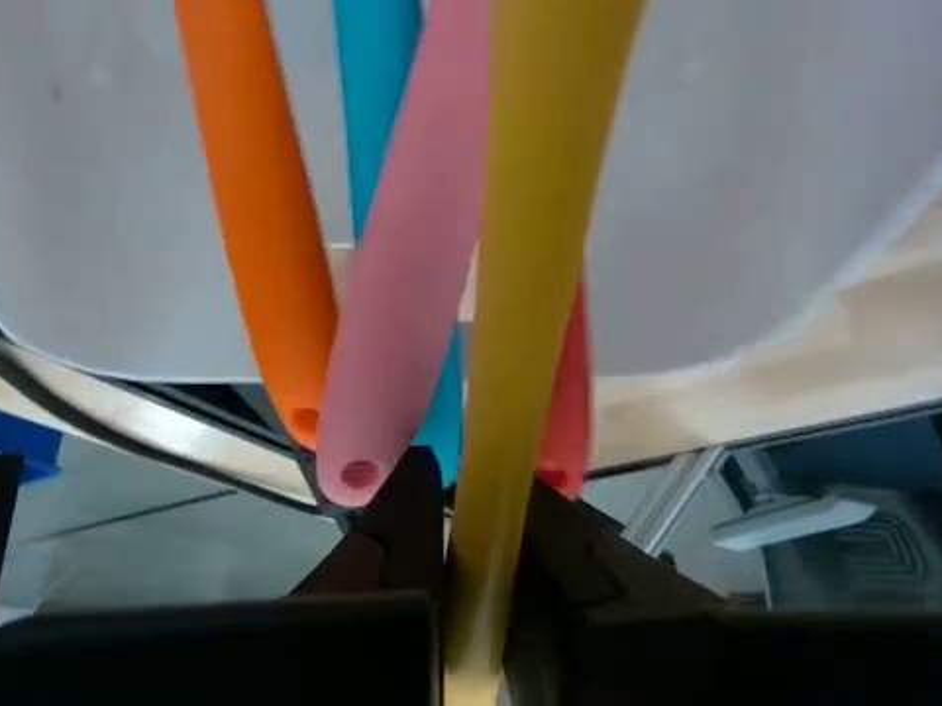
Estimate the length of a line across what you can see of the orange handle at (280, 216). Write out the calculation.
Actual size ~ 1.4 cm
Edge pixels: (223, 229), (315, 209)
Size in pixels = sqrt((315 - 223)**2 + (229 - 209)**2) = 94 px
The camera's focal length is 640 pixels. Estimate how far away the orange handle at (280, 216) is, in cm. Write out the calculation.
Distance = focal length * actual size / size in pixels = 640 * 1.4 / 94 = 9.5 cm
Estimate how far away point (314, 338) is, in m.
0.10
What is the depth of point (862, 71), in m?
0.09
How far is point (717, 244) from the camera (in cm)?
12.2
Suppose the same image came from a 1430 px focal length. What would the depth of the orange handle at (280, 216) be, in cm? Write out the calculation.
Distance = focal length * actual size / size in pixels = 1430 * 1.4 / 94 = 21.3 cm
